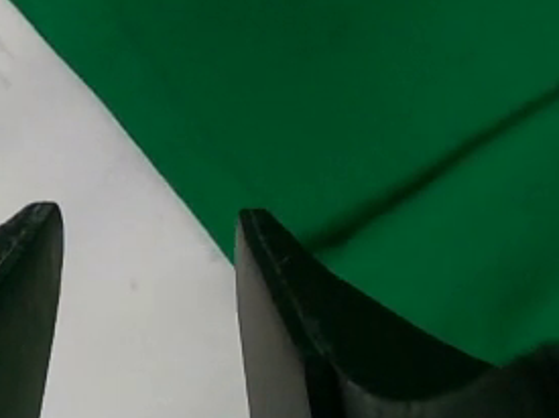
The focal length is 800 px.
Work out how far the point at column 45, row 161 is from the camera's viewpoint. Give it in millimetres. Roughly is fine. 237
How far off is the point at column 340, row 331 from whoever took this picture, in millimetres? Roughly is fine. 90
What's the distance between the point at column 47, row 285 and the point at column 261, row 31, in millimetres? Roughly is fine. 102
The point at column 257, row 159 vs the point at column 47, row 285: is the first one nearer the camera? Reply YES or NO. NO
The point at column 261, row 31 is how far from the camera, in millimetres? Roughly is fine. 215
